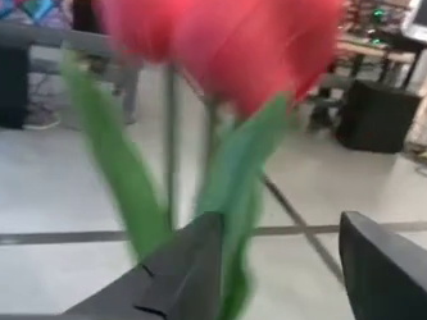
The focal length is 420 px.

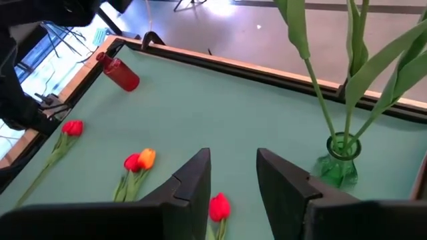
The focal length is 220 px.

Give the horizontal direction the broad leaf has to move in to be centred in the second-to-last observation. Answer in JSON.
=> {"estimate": "right"}
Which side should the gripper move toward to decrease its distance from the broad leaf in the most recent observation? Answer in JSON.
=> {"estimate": "right"}
